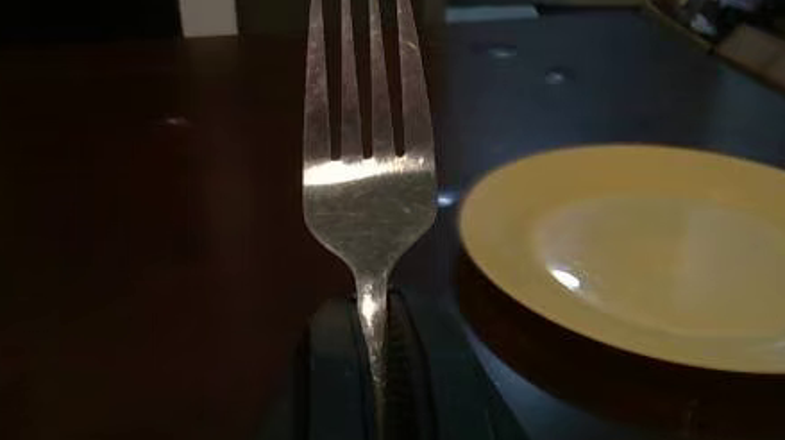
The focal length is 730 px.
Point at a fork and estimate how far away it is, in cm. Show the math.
Position in the image: (369, 204)
Edges: (312, 231), (424, 231)
Span in the image = 424 - 312 = 112 px
Real span ≈ 1.8 cm
Depth = focal length × real span / span in the image = 730 × 1.8 / 112 = 11.7 cm
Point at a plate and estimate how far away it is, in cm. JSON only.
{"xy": [750, 240], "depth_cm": 35.8}
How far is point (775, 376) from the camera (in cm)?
27.3
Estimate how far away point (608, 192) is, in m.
0.402
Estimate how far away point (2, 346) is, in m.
0.345
